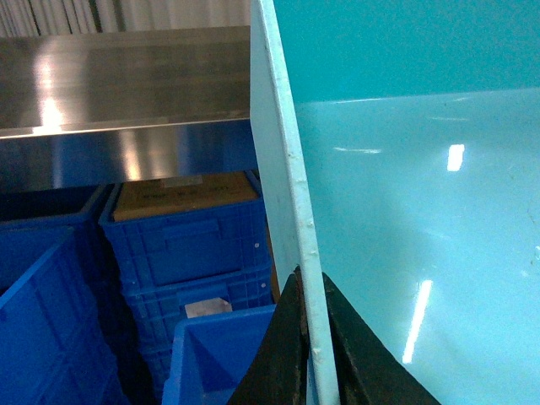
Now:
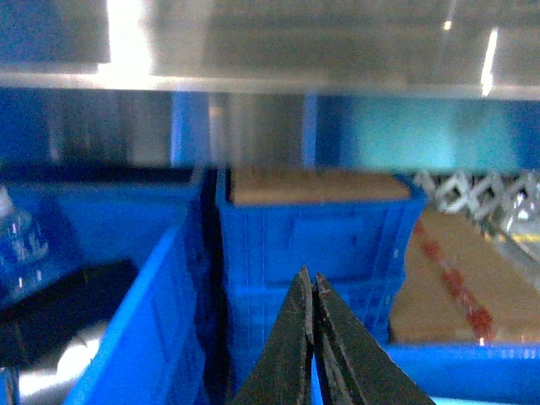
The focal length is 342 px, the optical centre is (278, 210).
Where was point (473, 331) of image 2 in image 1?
hidden
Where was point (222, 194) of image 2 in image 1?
[106, 216]
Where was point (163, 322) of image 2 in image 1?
[53, 316]
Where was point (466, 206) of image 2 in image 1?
hidden
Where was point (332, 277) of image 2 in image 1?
[211, 271]
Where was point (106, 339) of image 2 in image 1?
out of view
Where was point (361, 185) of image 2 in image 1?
[223, 195]
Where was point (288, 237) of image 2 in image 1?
[164, 242]
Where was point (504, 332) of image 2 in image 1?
hidden
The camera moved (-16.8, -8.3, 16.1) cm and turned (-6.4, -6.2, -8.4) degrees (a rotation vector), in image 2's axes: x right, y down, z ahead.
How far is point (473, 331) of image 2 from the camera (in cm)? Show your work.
In image 1: hidden, so can't triangulate
Estimated depth ≈ 67.8 cm
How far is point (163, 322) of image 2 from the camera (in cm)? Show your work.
In image 1: (53, 316)
Lens distortion: small
Without the rotation = (53, 316) rotated by (6.4, 6.2, 8.4) degrees = (98, 242)
Shift in y = 242 - 322 = -80 px
Pixels from centre = 242 - 210 = 32 px
Depth = (focal length · move down - pixels from centre · move ahead) / shift = (342 · (-8.3) - 32 · 16.1) / (-80) = (-2838.6 - 515.2) / (-80) = -3353.8 / (-80) = 41.9 cm
